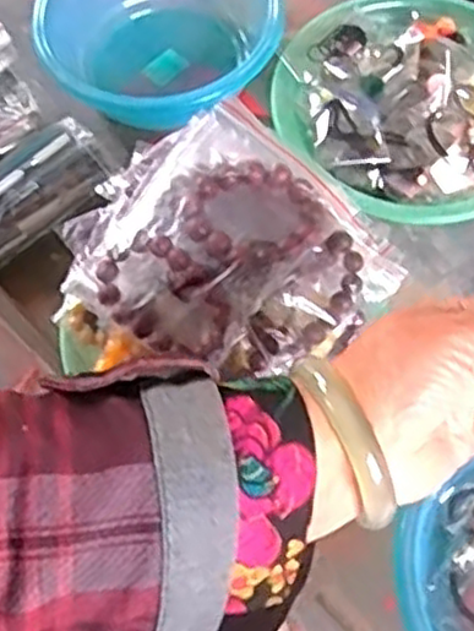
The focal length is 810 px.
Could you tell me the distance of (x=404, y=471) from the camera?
1.099ft

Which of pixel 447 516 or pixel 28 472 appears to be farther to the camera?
pixel 447 516

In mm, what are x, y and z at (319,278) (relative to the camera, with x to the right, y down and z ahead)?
(54, -24, 536)

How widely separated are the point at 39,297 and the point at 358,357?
0.457m

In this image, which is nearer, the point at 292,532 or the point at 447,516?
the point at 292,532

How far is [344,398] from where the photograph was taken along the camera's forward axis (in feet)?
1.090

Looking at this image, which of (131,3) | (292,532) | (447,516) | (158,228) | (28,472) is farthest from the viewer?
(131,3)

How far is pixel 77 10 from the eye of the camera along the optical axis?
77.0 cm

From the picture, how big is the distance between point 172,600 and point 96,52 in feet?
2.048

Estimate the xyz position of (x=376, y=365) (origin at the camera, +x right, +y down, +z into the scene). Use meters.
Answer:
(0.056, 0.020, 0.332)

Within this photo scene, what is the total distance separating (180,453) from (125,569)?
0.146ft

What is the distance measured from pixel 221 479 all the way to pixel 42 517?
6.4 cm

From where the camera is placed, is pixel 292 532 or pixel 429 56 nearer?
pixel 292 532

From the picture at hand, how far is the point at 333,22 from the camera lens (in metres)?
0.726

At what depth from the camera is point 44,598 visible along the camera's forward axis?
0.288 m

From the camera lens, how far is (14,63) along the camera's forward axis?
0.715 metres

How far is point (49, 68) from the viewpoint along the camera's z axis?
0.731m

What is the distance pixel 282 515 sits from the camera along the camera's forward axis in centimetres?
31.8

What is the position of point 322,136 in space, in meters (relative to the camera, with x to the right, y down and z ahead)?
(0.072, -0.150, 0.677)

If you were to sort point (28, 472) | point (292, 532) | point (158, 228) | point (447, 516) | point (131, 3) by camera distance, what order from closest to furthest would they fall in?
point (28, 472) → point (292, 532) → point (158, 228) → point (447, 516) → point (131, 3)

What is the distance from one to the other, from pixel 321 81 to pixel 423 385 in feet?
1.477

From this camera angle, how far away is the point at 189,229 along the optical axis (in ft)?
1.675

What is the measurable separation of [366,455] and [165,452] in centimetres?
8.2
